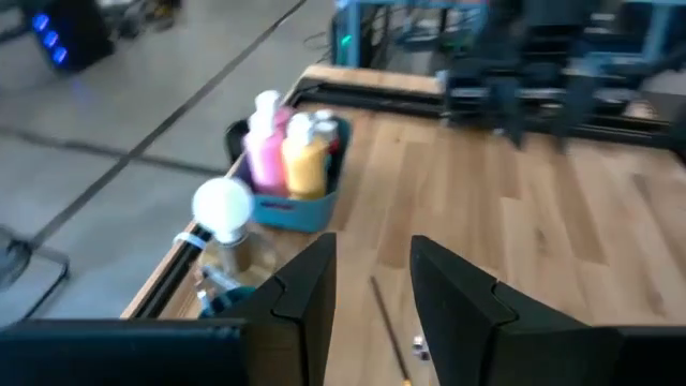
Prompt: From this photo, how wide is the cap at pixel 222,198? Give it in centimetres.
Response: 5.9 cm.

